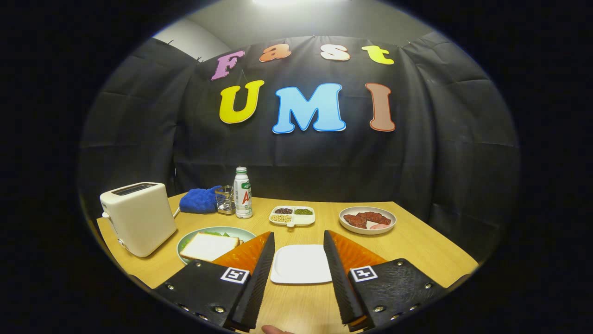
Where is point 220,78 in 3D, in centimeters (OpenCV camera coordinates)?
(-62.4, -83.7, 81.8)

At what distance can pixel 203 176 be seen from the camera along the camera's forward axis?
2.848ft

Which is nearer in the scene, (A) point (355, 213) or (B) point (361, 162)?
(A) point (355, 213)

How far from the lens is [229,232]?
14.20 inches

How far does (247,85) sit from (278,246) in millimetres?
1003

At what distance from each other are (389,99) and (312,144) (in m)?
0.510

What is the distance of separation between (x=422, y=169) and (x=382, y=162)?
245 mm

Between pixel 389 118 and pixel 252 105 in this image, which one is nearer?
pixel 389 118

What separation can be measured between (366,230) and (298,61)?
3.423 ft

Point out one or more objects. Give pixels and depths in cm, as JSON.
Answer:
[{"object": "white plate", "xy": [301, 264], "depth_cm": 25.5}]

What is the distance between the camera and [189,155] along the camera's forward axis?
87.8 centimetres

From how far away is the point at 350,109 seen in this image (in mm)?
654

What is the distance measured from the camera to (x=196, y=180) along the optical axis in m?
0.888

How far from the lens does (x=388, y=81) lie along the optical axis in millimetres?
598

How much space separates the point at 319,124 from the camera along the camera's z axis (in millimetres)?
683

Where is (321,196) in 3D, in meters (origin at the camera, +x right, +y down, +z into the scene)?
(0.097, 0.136, 0.739)

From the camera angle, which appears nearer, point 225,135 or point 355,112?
point 355,112

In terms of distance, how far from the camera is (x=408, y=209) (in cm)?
65.0
